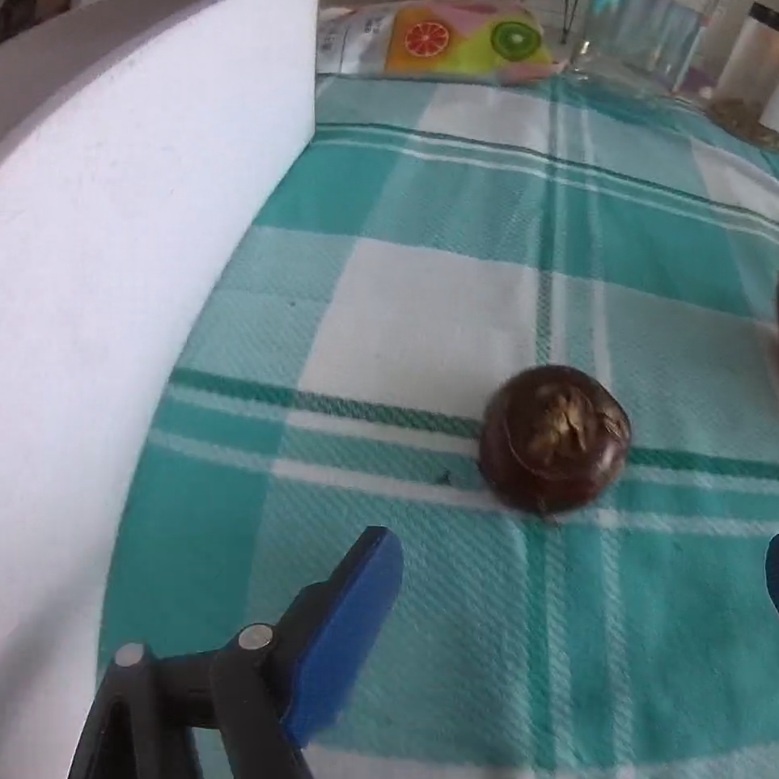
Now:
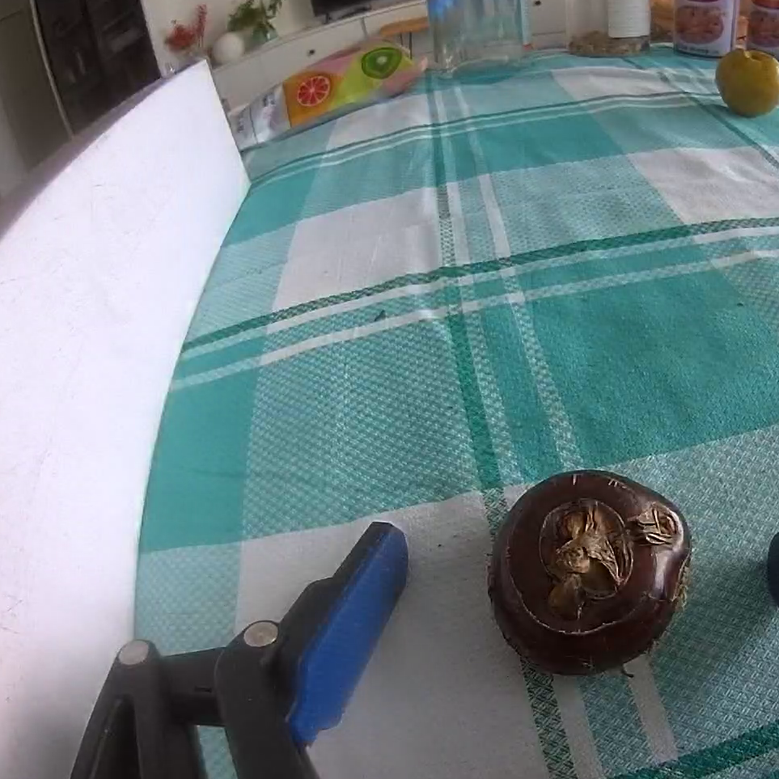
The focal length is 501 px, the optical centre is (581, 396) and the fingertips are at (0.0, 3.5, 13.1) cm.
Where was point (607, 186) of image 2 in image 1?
[729, 368]
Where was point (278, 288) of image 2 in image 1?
[312, 348]
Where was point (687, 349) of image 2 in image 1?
[757, 646]
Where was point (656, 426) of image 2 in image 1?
[707, 732]
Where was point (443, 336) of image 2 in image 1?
[518, 548]
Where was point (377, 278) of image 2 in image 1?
[444, 404]
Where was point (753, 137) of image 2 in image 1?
out of view
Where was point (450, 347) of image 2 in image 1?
[524, 570]
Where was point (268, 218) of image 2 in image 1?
[322, 206]
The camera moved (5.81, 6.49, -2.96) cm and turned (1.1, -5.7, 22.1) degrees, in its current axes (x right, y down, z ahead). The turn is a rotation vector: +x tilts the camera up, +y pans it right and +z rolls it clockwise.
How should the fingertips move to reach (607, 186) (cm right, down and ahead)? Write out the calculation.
In image 1: (729, 368)
Lens distortion: small
With the camera's turn undone = (729, 368) rotated by (-1.1, 5.7, -22.1) degrees = (763, 312)
Shift in x = 763 - 607 = 156 px
Pixels from centre = 763 - 581 = 182 px
Depth = (focal length × move right - pixels from centre × move ahead) / shift = (501 × 5.81 - 182 × (-2.96)) / 156 = (2910.81 - (-538.72)) / 156 = 3449.53 / 156 = 22.1 cm
Right of the camera ≈ 1.2 cm
Down from the camera ≈ -9.9 cm
Offset = (right, down, depth) - fingertips = (1.2, -9.9, 22.1) - (0.0, 3.5, 13.1) = (1.2, -13.4, 9.0) cm
Would the fingertips close on that exact spot? no
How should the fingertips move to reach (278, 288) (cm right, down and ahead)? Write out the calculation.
In image 1: (312, 348)
Lens distortion: too large to triangulate
Estimated depth ≈ 18.3 cm
Right of the camera ≈ -13.0 cm
Down from the camera ≈ -4.6 cm
Offset = (right, down, depth) - fingertips = (-13.0, -4.6, 18.3) - (0.0, 3.5, 13.1) = (-13.0, -8.1, 5.2) cm
Would the fingertips close on that exact spot? no
